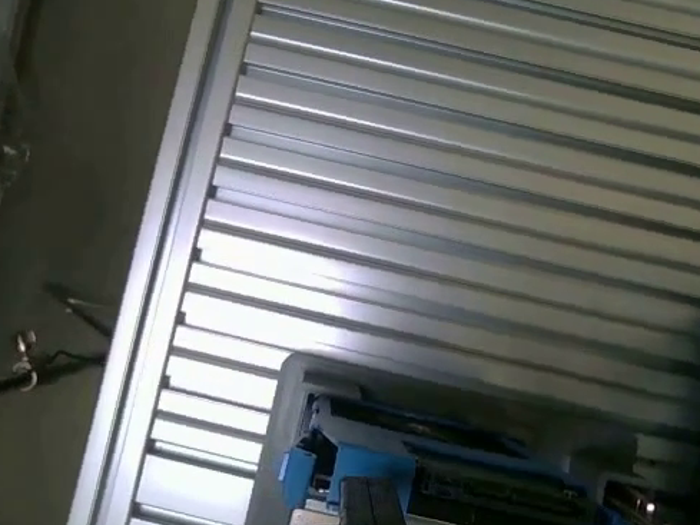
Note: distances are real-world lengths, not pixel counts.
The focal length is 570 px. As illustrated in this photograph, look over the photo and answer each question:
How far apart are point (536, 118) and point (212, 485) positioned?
11.78 inches

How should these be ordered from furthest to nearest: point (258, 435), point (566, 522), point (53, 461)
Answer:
point (53, 461) > point (258, 435) > point (566, 522)

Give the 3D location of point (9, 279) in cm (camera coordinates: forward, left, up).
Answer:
(114.7, 71.9, -3.6)

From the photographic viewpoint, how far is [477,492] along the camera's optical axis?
185mm

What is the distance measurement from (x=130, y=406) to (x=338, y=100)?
229mm

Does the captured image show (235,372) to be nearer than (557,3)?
Yes

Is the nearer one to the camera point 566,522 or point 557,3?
point 566,522

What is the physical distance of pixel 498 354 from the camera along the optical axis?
1.125ft

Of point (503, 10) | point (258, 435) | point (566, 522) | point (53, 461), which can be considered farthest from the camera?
point (53, 461)

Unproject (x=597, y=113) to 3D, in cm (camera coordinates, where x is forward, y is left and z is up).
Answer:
(35.6, -15.3, 9.2)

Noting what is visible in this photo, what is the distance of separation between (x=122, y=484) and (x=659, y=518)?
0.293 metres

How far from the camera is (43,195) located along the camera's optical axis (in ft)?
3.815

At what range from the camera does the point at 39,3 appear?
47.34 inches

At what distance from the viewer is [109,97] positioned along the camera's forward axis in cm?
118.3

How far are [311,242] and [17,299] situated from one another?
1050 millimetres

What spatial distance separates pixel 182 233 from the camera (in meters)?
0.342

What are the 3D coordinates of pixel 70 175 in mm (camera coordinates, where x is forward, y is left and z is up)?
(1167, 592, 186)

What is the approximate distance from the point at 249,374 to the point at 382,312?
0.089 m

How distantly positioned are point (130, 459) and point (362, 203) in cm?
21.0

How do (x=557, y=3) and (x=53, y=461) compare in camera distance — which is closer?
(x=557, y=3)

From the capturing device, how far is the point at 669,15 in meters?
0.362

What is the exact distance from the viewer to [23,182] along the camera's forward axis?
3.823 feet

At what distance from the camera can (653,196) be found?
13.92 inches
